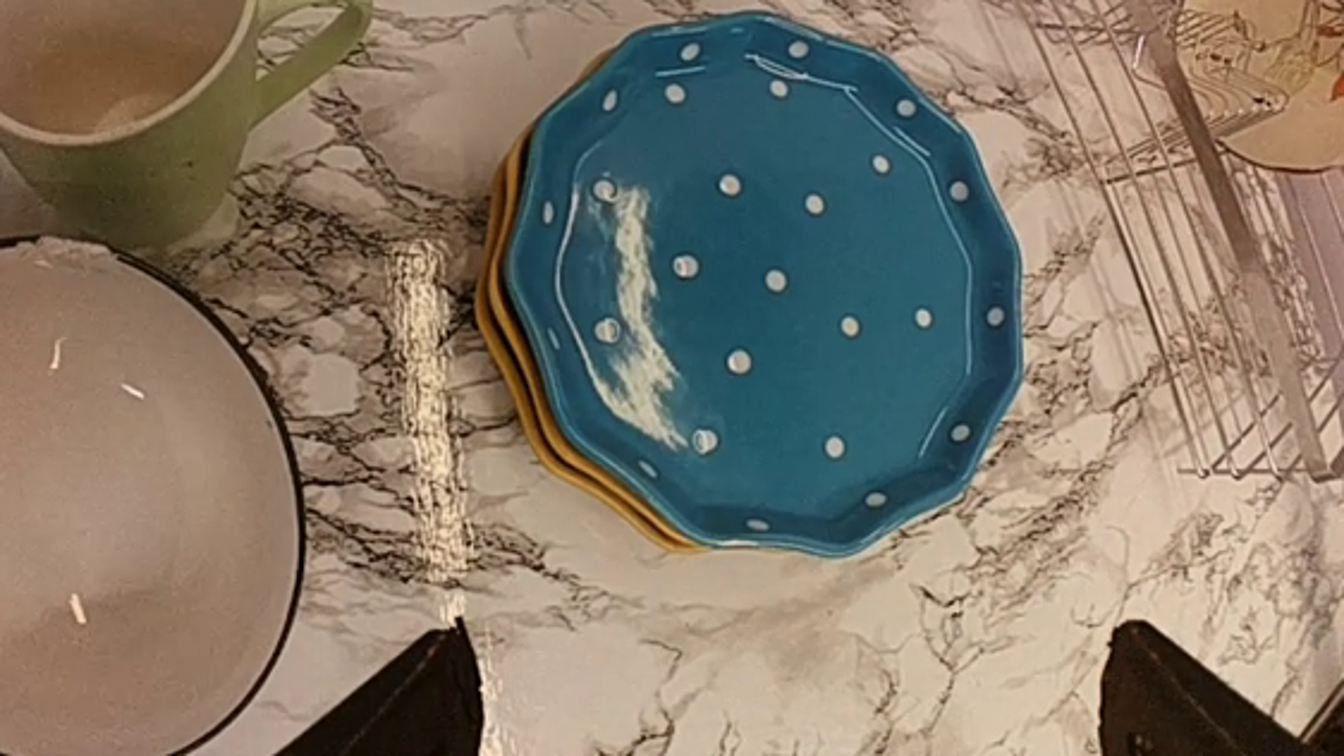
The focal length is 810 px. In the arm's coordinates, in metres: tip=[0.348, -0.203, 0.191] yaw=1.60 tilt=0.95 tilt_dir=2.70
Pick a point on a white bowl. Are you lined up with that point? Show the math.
White bowl: pixel (151, 501)
Going straight down, the gripper lands at: (489, 601)
Offset right in the image ≈ -0.115 m
Offset up in the image ≈ 0.018 m
Image right, in the arm's axes = (cos(yaw), sin(yaw)) = (cos(1.60), sin(1.60)) = (-0.029, 1.000)
Image up, in the arm's axes = (-sin(yaw), cos(yaw)) = (-1.000, -0.029)
Move = offset right × image right + offset up × image up = -0.115 × (-0.029, 1.000) + 0.018 × (-1.000, -0.029) = (-0.015, -0.116) m
New position = tip + move = (0.348, -0.203) + (-0.015, -0.116) = (0.333, -0.319) m
Length of the move = √((-0.015)² + (-0.116)²) = 0.117 m
Lined up (within 0.02 m)? 0.117 ≥ 0.02, so no
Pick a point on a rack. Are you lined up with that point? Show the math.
Rack: pixel (1261, 273)
Going straight down, the gripper lands at: (489, 601)
Offset right in the image ≈ 0.349 m
Offset up in the image ≈ 0.146 m
Image right, in the arm's axes = (cos(yaw), sin(yaw)) = (cos(1.60), sin(1.60)) = (-0.029, 1.000)
Image up, in the arm's axes = (-sin(yaw), cos(yaw)) = (-1.000, -0.029)
Move = offset right × image right + offset up × image up = 0.349 × (-0.029, 1.000) + 0.146 × (-1.000, -0.029) = (-0.156, 0.345) m
New position = tip + move = (0.348, -0.203) + (-0.156, 0.345) = (0.192, 0.142) m
Length of the move = √((-0.156)² + 0.345²) = 0.379 m
Lined up (within 0.02 m)? 0.379 ≥ 0.02, so no
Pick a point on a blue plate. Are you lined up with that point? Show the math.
Blue plate: pixel (761, 257)
Going straight down, the gripper lands at: (489, 601)
Offset right in the image ≈ 0.078 m
Offset up in the image ≈ 0.122 m
Image right, in the arm's axes = (cos(yaw), sin(yaw)) = (cos(1.60), sin(1.60)) = (-0.029, 1.000)
Image up, in the arm's axes = (-sin(yaw), cos(yaw)) = (-1.000, -0.029)
Move = offset right × image right + offset up × image up = 0.078 × (-0.029, 1.000) + 0.122 × (-1.000, -0.029) = (-0.124, 0.074) m
New position = tip + move = (0.348, -0.203) + (-0.124, 0.074) = (0.224, -0.129) m
Length of the move = √((-0.124)² + 0.074²) = 0.144 m
Lined up (within 0.02 m)? 0.144 ≥ 0.02, so no
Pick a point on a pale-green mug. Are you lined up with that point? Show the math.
Pale-green mug: pixel (135, 3)
Going straight down, the gripper lands at: (489, 601)
Offset right in the image ≈ -0.146 m
Offset up in the image ≈ 0.153 m
Image right, in the arm's axes = (cos(yaw), sin(yaw)) = (cos(1.60), sin(1.60)) = (-0.029, 1.000)
Image up, in the arm's axes = (-sin(yaw), cos(yaw)) = (-1.000, -0.029)
Move = offset right × image right + offset up × image up = -0.146 × (-0.029, 1.000) + 0.153 × (-1.000, -0.029) = (-0.149, -0.150) m
New position = tip + move = (0.348, -0.203) + (-0.149, -0.150) = (0.199, -0.353) m
Length of the move = √((-0.149)² + (-0.150)²) = 0.211 m
Lined up (within 0.02 m)? 0.211 ≥ 0.02, so no
